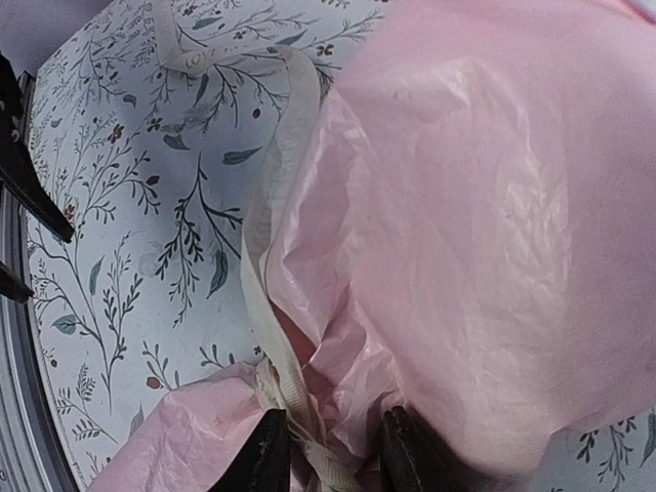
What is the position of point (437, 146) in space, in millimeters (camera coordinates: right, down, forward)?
(23, -21, 69)

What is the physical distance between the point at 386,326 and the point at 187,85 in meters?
0.25

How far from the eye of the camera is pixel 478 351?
0.06 metres

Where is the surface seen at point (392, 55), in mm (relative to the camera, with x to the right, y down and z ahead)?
(16, -47, 78)

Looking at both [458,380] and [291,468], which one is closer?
[458,380]

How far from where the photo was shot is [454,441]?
0.228 feet

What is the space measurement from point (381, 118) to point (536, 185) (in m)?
0.04

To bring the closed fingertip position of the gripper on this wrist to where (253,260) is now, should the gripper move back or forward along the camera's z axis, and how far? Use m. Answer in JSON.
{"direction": "forward", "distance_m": 0.019}

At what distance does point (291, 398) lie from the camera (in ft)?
0.31

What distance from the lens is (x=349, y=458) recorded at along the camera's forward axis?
0.296 ft

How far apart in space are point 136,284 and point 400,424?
0.18 meters

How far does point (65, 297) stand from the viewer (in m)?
0.20

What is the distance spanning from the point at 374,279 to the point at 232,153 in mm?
151

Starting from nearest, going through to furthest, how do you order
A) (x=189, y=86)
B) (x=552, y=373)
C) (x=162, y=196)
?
(x=552, y=373) → (x=162, y=196) → (x=189, y=86)

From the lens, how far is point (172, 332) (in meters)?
0.18

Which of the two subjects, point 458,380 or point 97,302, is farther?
point 97,302

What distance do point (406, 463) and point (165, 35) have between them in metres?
0.39

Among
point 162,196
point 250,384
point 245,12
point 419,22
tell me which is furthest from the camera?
point 245,12

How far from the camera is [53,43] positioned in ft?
1.32

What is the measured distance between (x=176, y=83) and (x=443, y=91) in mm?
255

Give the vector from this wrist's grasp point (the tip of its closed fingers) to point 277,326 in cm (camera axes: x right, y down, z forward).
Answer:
(-1.7, -2.8, 0.7)

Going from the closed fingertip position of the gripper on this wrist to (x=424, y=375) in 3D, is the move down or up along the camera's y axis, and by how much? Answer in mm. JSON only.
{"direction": "up", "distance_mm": 20}

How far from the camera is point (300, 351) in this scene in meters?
0.10

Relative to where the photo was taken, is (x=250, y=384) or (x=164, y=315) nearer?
(x=250, y=384)

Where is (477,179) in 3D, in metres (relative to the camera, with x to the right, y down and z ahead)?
(0.028, -0.012, 0.062)

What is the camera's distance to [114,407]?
0.17 meters

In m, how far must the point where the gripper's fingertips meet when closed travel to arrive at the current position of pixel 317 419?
0.005
